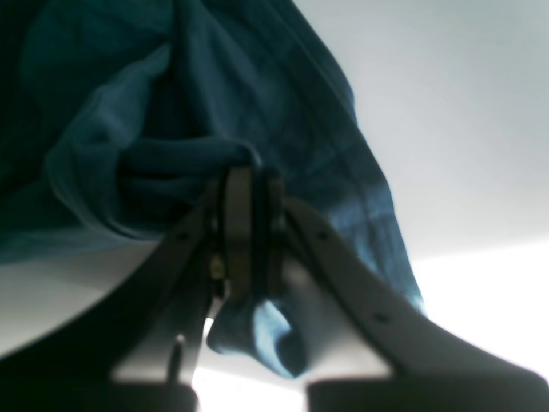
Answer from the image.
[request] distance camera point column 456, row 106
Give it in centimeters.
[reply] It's roughly 18.0 centimeters from the lens.
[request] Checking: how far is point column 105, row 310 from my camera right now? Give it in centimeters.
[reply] Maybe 5.7 centimeters.
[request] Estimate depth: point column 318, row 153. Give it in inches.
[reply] Around 5.6 inches.
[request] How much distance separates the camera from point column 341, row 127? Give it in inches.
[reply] The camera is 5.6 inches from point column 341, row 127.
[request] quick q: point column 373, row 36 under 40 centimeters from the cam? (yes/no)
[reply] Yes
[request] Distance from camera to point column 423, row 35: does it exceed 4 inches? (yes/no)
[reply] Yes
